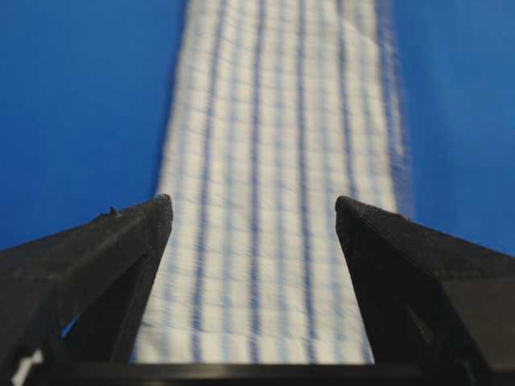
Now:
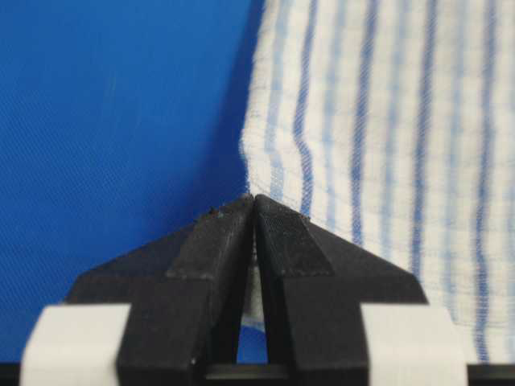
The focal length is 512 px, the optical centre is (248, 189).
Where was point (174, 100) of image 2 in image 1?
[104, 181]
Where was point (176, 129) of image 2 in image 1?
[106, 201]
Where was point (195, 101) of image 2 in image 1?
[121, 180]
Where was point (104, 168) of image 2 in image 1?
[46, 234]
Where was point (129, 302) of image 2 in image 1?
on the gripper
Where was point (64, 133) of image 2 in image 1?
[15, 209]
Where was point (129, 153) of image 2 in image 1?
[67, 221]
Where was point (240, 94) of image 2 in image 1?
[156, 173]
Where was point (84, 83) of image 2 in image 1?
[32, 171]
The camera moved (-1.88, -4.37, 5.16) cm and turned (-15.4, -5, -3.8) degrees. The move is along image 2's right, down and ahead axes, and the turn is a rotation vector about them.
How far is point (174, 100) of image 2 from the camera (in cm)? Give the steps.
In image 1: (104, 181)
Lens distortion: small
With the camera's turn undone = (104, 181) rotated by (15.4, 5, 3.8) degrees = (152, 33)
Parallax in y = 33 - 100 = -67 px
Pixels from centre = 33 - 189 = -156 px
Depth = (focal length × move down - pixels from centre × move ahead) / parallax = (512 × (-4.37) - (-156) × 5.16) / (-67) = (-2237.44 - (-804.96)) / (-67) = -1432.48 / (-67) = 21.4 cm
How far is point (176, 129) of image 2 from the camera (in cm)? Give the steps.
In image 1: (106, 201)
Lens distortion: small
With the camera's turn undone = (106, 201) rotated by (15.4, 5, 3.8) degrees = (154, 54)
Parallax in y = 54 - 129 = -75 px
Pixels from centre = 54 - 189 = -135 px
Depth = (focal length × move down - pixels from centre × move ahead) / parallax = (512 × (-4.37) - (-135) × 5.16) / (-75) = (-2237.44 - (-696.6)) / (-75) = -1540.84 / (-75) = 20.5 cm
